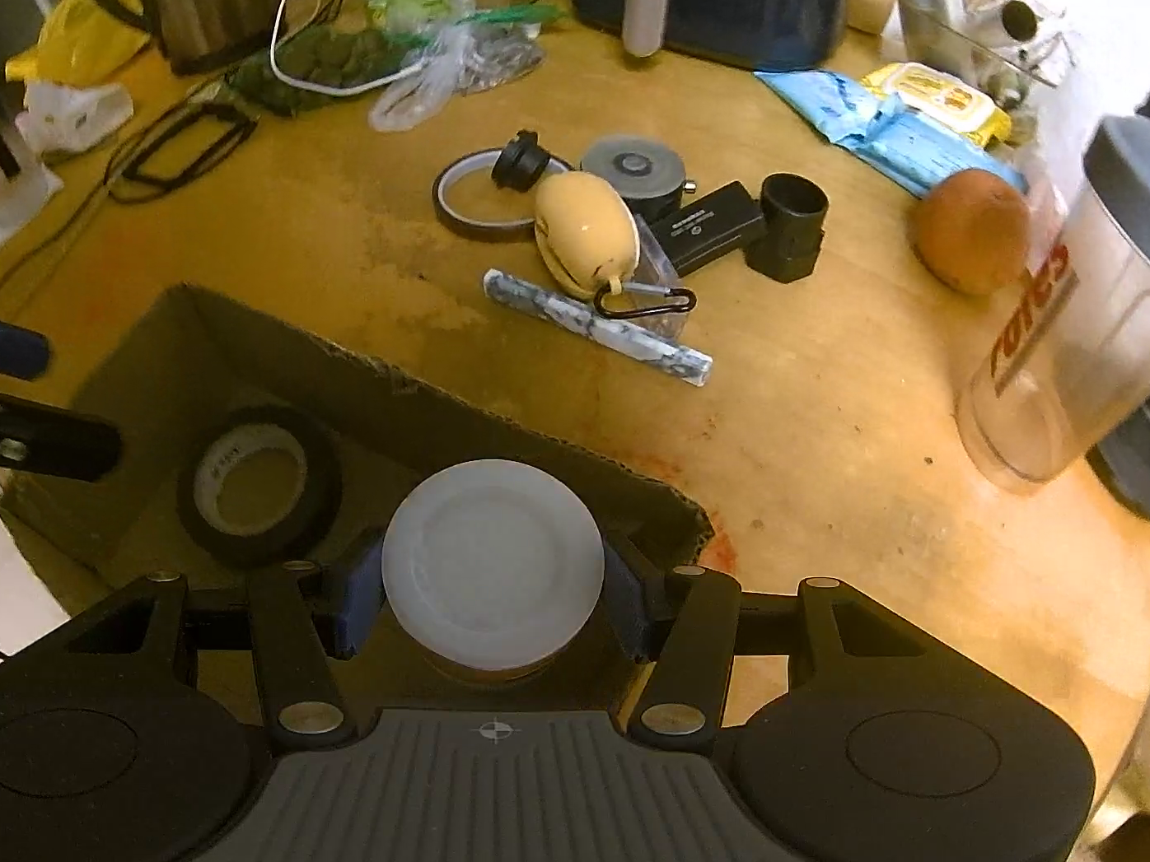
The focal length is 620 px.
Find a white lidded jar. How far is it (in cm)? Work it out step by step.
Position in the image: (491, 552)
Opposite edges: (435, 654), (549, 474)
Apparent size = √((549 - 435)² + (654 - 474)²) = 213 px
Real size ≈ 4.5 cm
Depth = focal length × real size / apparent size = 620 × 4.5 / 213 = 13.1 cm
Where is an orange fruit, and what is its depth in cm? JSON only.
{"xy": [973, 229], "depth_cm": 26.3}
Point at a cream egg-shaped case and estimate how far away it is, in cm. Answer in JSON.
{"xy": [584, 226], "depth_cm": 27.1}
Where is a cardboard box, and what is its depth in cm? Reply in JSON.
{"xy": [306, 348], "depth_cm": 22.3}
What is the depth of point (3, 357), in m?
0.173
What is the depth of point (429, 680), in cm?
19.6
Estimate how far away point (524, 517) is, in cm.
12.9
